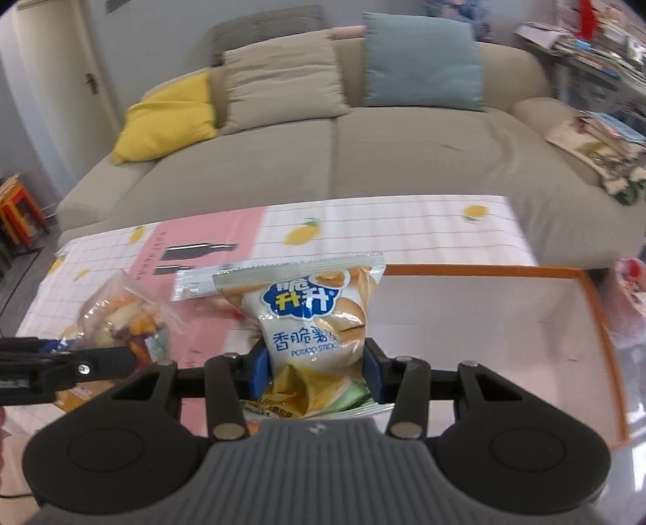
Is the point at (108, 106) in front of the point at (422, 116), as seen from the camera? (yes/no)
no

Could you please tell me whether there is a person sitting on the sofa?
No, nobody is sitting there.

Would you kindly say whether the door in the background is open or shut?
The door appears to be shut.

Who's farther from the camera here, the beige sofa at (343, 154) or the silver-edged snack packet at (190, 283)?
beige sofa

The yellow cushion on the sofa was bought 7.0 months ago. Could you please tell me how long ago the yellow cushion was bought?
7.0 months ago

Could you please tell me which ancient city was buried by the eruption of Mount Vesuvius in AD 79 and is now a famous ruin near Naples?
The city was Pompeii.

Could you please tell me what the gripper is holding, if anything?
It is holding a snack packet with a blue and white label between its jaws.

